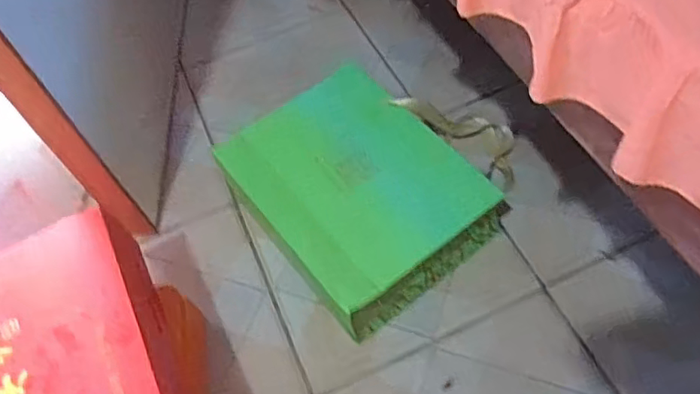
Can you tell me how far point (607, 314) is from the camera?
2.191ft

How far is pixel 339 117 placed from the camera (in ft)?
2.480

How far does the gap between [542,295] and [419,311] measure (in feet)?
0.491

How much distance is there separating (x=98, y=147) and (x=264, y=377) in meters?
0.390

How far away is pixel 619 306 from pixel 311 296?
0.360 metres

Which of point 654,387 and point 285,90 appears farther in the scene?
point 285,90

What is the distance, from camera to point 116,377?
20.12 inches

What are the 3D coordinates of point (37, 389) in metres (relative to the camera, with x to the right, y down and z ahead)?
(-0.271, 0.168, 0.518)

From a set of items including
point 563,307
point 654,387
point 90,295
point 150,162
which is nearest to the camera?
point 90,295

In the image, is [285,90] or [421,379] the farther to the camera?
[285,90]

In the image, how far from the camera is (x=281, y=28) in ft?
3.278

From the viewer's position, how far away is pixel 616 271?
0.689m

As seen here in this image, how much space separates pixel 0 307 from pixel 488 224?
53.5 cm

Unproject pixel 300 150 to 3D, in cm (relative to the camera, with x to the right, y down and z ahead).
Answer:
(-6.3, -5.9, 74.7)

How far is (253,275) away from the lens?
0.756 m

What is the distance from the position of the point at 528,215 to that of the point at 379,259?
0.730ft

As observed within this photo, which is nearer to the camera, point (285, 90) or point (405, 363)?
point (405, 363)

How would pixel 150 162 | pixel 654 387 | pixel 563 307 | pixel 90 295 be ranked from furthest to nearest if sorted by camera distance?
pixel 150 162 → pixel 563 307 → pixel 654 387 → pixel 90 295

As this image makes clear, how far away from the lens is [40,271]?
579 millimetres

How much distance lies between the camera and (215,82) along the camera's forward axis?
3.124 feet

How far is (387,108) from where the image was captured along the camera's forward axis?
29.25 inches

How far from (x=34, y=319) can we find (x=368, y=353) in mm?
345

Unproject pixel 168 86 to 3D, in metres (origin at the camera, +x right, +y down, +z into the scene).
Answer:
(-0.283, -0.172, 0.927)
